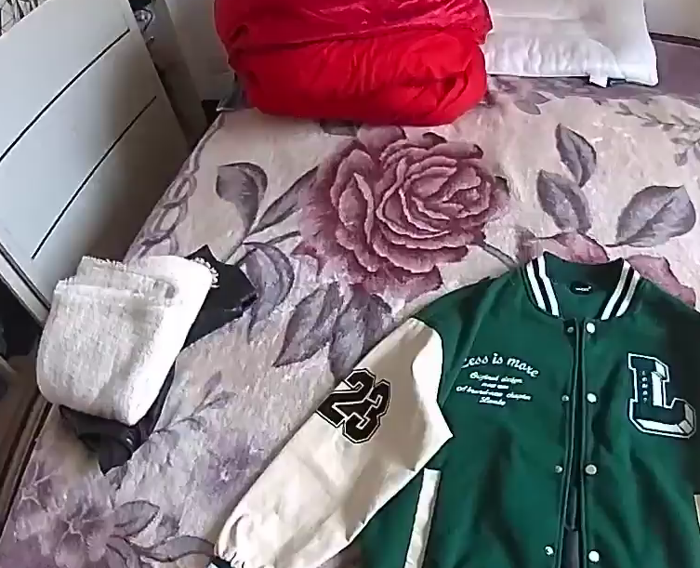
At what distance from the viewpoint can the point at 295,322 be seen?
0.981 m

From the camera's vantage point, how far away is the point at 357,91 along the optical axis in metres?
1.261

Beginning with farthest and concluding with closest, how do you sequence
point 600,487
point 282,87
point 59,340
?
point 282,87 > point 59,340 > point 600,487

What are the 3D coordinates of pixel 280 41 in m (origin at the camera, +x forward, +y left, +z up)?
(1.294, 0.185, 0.585)

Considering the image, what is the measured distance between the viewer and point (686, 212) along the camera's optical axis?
984 mm

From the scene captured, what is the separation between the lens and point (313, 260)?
3.512 feet

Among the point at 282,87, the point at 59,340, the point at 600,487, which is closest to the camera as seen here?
the point at 600,487

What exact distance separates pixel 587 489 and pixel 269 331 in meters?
0.577

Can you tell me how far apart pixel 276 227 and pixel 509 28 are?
86.1 cm

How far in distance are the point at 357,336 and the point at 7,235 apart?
4.125 ft

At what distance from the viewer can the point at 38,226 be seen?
1659mm

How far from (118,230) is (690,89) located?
1.916 m

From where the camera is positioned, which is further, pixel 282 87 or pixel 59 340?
pixel 282 87

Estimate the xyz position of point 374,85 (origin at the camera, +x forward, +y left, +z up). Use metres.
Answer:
(1.242, -0.039, 0.448)

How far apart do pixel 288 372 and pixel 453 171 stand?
0.535m

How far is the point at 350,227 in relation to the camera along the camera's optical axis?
110.6 centimetres

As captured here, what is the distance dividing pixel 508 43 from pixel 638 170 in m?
0.545

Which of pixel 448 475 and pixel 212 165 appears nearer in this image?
pixel 448 475

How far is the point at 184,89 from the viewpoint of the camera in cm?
234.3

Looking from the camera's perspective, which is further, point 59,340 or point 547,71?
point 547,71

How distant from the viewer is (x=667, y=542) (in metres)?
0.618

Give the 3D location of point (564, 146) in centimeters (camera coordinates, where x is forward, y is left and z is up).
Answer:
(116.4, -44.5, 31.3)

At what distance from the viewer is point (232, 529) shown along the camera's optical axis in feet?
2.493
